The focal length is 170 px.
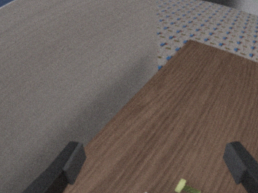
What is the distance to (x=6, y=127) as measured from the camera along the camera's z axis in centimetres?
49.2

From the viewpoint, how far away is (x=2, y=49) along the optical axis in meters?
0.39

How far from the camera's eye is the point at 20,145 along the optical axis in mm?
564

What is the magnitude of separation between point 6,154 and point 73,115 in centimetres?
35.3

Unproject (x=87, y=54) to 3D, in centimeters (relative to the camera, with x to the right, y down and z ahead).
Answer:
(-17.4, -16.4, 66.4)

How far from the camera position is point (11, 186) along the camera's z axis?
0.57 metres

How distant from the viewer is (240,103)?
52.4 cm

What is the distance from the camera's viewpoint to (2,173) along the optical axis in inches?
20.38

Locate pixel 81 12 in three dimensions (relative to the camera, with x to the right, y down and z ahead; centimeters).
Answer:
(-18.3, -29.3, 54.6)

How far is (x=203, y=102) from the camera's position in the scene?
0.56 m

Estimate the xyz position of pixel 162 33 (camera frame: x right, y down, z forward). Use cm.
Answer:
(53.5, -101.7, 257.8)

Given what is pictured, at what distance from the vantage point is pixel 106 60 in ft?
2.52

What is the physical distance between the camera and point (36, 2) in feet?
1.33
